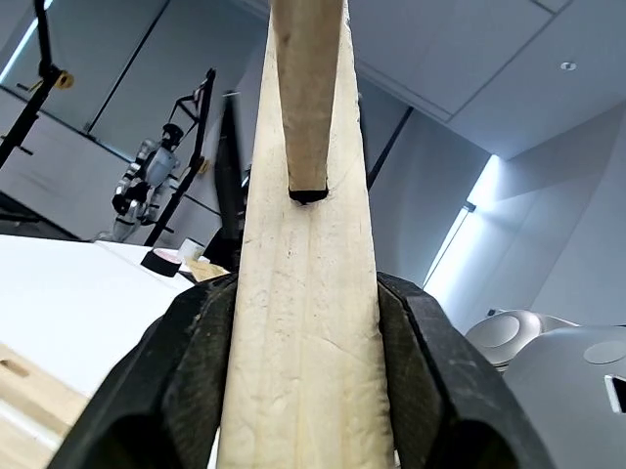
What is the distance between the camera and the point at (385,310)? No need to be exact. 8 cm
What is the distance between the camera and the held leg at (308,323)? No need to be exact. 8 cm
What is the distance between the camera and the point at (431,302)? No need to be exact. 7 cm
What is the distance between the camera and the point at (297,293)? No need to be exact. 8 cm
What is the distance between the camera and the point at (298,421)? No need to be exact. 7 cm
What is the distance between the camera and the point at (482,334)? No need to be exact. 27 cm
